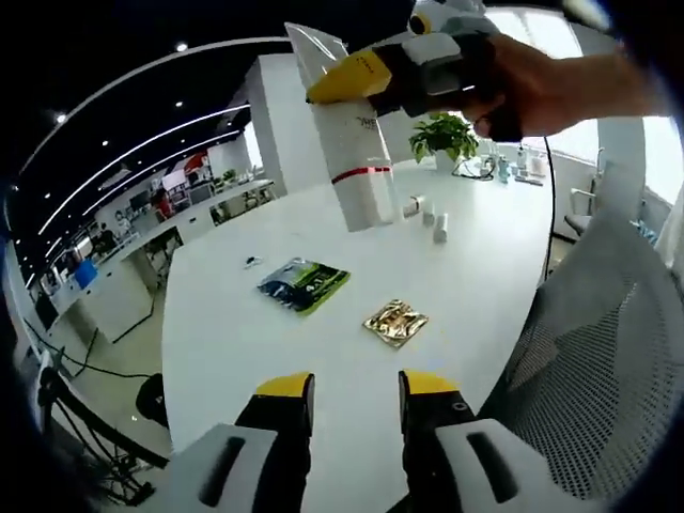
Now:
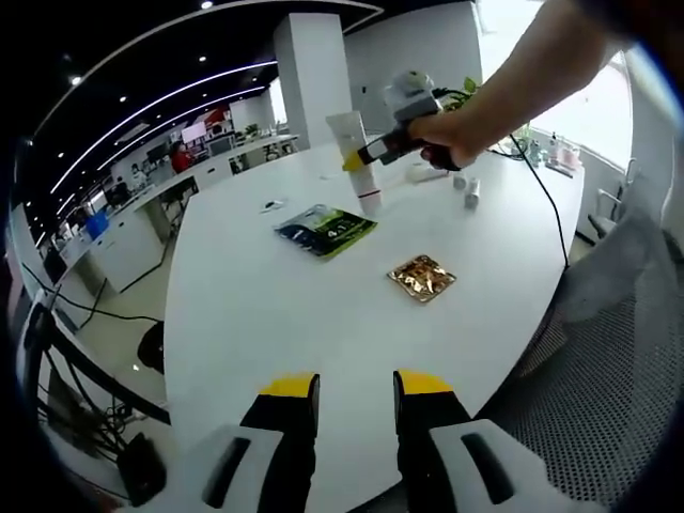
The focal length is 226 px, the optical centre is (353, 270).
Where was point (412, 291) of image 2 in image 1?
[386, 337]
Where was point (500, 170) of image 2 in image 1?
[469, 195]
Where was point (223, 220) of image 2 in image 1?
[208, 277]
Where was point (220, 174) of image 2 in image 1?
[202, 224]
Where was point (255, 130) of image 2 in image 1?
[233, 176]
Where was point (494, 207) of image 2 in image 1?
[463, 239]
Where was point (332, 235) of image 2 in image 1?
[310, 290]
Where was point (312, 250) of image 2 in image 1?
[292, 306]
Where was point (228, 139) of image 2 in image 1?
[207, 186]
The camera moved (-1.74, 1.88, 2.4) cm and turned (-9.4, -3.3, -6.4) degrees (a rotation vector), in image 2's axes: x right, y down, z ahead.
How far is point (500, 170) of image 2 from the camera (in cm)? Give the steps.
Same point in image 1: (469, 195)
Lens distortion: too large to triangulate
Depth ≈ 58.1 cm
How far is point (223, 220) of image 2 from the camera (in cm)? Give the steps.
Same point in image 1: (208, 277)
Lens distortion: too large to triangulate
Depth ≈ 48.2 cm
